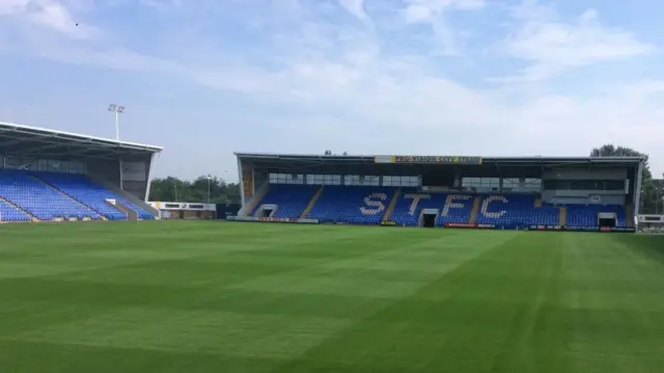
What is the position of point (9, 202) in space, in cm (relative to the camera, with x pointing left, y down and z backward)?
(2947, 142, -5228)

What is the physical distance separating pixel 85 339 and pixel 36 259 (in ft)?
43.7

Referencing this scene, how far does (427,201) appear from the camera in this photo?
69312mm

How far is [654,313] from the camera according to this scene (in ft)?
37.4

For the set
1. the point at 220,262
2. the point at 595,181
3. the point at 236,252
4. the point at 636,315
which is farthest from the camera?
the point at 595,181

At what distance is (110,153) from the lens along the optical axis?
66.1 meters

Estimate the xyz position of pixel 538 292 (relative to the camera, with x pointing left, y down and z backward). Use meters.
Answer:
(-5.04, 2.58, -13.91)

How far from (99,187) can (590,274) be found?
5969 cm

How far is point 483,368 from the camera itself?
7324 mm

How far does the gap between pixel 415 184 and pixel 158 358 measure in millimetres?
66565

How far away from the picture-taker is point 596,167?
63406 millimetres

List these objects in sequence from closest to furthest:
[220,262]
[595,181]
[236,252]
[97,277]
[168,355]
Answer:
1. [168,355]
2. [97,277]
3. [220,262]
4. [236,252]
5. [595,181]

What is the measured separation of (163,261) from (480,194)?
55.3 m

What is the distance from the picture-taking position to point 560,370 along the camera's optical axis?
7301mm

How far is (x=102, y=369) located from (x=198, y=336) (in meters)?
1.93

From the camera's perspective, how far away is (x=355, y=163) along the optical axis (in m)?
68.2

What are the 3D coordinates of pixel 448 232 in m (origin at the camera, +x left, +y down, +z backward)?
(-9.67, 3.78, -47.38)

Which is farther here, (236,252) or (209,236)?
(209,236)

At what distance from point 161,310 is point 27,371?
3972mm

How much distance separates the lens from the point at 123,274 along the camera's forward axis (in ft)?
52.5

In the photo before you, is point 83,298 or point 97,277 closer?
point 83,298

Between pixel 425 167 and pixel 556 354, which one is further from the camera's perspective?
pixel 425 167

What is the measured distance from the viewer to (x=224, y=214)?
250 ft
